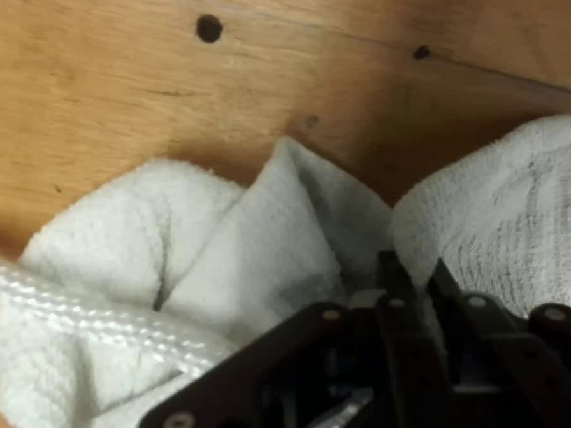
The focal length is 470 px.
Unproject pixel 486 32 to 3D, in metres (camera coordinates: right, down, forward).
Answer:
(0.073, -0.066, 0.166)

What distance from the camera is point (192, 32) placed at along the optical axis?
171 mm

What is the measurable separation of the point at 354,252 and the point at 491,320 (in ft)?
0.222

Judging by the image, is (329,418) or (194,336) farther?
(194,336)

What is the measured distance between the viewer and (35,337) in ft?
0.581

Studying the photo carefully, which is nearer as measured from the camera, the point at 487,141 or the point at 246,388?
the point at 246,388

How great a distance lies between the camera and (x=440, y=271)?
5.79 inches

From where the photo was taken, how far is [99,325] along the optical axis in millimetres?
171

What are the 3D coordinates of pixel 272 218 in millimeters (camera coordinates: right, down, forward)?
(-4, 2, 165)

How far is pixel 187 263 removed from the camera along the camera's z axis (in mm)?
180

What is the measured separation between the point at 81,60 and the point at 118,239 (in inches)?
2.57

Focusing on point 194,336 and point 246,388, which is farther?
point 194,336

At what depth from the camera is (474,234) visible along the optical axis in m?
0.172

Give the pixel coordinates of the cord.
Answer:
(56, 308)

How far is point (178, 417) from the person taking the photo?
0.286 ft

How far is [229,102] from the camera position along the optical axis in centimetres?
17.7

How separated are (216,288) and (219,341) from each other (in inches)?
0.71

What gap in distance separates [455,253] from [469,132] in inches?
1.86
